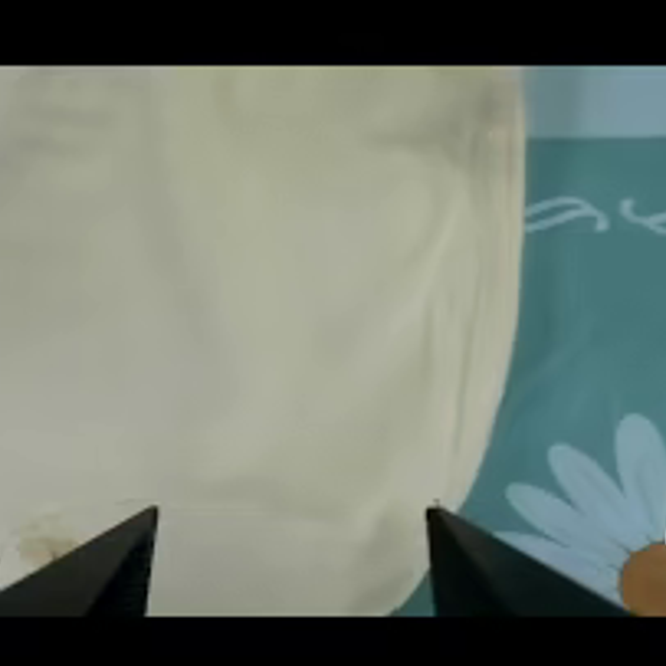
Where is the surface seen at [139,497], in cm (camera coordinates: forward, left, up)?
(30.0, 7.9, -6.7)

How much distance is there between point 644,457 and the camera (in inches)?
8.73

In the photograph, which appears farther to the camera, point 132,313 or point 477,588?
point 132,313

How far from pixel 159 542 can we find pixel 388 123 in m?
0.197

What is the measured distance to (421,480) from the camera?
0.822ft

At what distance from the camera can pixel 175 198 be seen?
0.780ft

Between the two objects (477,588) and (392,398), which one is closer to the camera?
(477,588)

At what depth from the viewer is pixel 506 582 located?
14.6 cm

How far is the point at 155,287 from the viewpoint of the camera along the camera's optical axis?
254mm

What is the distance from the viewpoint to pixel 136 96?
0.228m

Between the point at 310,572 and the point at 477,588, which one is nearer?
the point at 477,588

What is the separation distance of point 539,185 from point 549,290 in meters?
0.029

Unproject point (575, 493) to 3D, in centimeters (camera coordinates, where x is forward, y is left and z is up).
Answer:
(23.4, -7.4, -5.0)

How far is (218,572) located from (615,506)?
0.157m

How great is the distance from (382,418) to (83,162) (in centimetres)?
12.8

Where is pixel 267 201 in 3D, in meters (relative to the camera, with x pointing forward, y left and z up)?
(0.228, 0.020, 0.039)

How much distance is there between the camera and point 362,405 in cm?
24.6

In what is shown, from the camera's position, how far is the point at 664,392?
0.696 feet

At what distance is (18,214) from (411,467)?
0.162 metres

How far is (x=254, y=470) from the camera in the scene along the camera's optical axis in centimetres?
27.3

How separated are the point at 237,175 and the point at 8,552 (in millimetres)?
226
